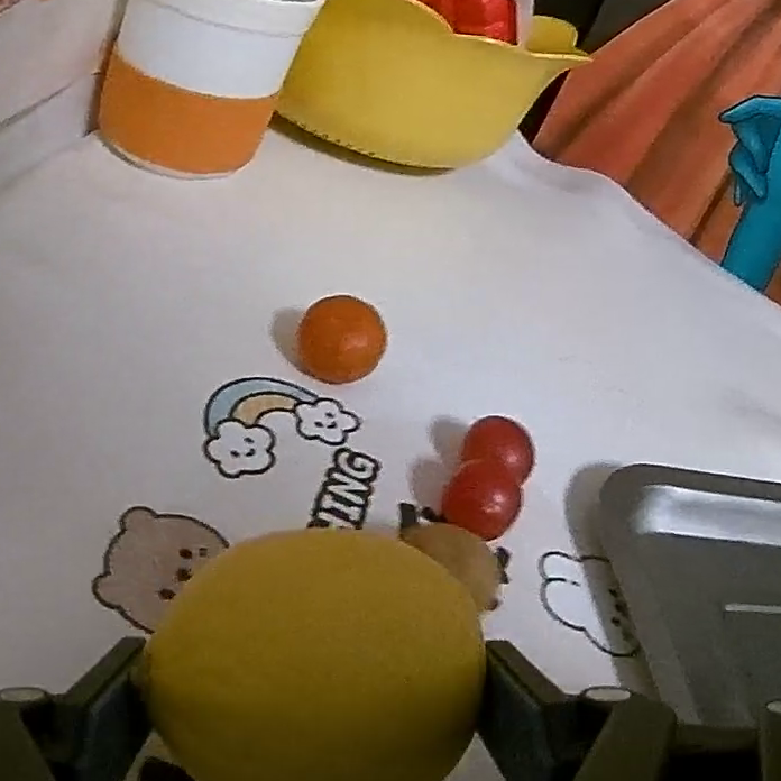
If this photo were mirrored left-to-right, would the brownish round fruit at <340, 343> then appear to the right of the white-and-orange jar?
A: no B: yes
A
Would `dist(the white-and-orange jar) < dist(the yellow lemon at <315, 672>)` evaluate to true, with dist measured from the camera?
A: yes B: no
B
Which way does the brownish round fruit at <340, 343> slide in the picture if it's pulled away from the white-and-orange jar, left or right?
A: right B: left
A
